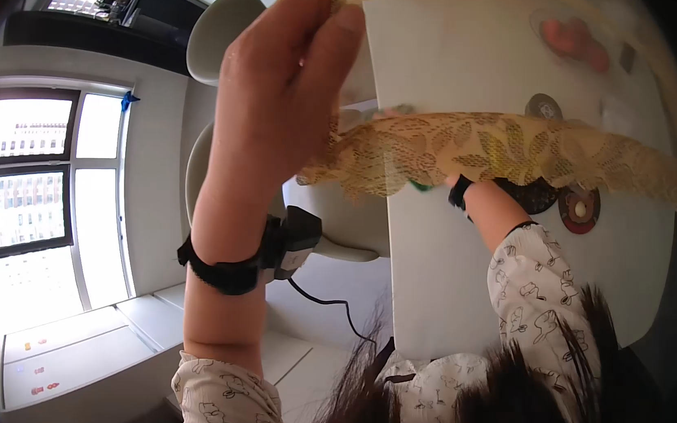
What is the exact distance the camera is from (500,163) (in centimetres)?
11.0

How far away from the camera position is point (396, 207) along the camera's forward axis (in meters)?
0.459

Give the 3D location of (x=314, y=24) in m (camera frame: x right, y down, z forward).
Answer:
(-0.009, -0.081, 0.085)

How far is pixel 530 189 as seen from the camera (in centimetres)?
36.0

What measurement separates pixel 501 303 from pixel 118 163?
2.152m

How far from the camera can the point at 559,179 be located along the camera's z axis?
0.325 ft

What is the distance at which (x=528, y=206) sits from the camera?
14.17 inches

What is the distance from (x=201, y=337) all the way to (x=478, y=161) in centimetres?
26.1

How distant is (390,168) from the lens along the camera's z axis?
12.3cm

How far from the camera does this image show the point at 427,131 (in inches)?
4.45

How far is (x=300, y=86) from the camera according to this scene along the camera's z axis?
0.092 m

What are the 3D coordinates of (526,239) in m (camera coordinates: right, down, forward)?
(0.208, 0.028, 0.217)

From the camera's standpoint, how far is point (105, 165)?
4.393 feet

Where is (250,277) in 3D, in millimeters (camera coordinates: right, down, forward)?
(-64, 48, 172)
